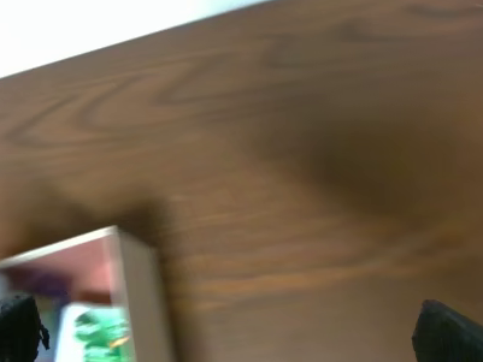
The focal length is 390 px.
The approach depth from the fingertips to the box @ (98, 266) is about 23.8 cm.
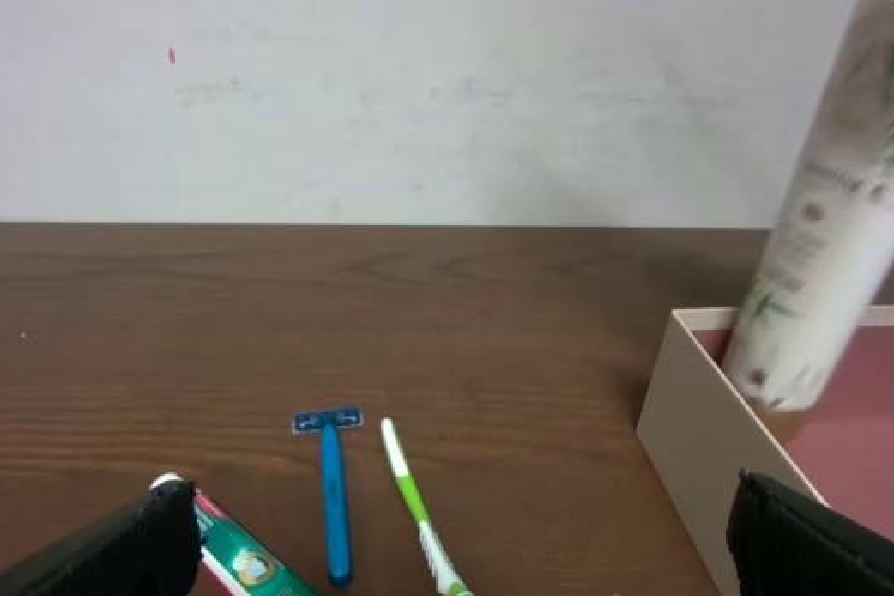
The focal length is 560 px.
The approach depth from the fingertips to the toothbrush @ (447, 581) is about 10.1 cm.
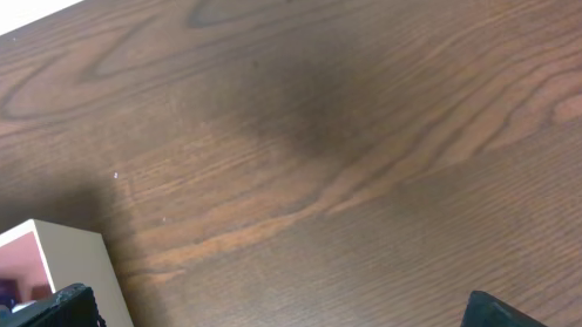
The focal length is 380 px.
The approach depth from the fingertips to the box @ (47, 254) is about 15.8 cm.
